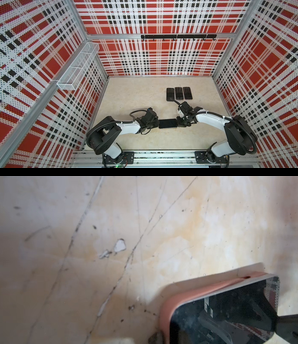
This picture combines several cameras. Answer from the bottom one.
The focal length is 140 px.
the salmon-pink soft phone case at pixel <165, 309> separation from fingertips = 19 mm.
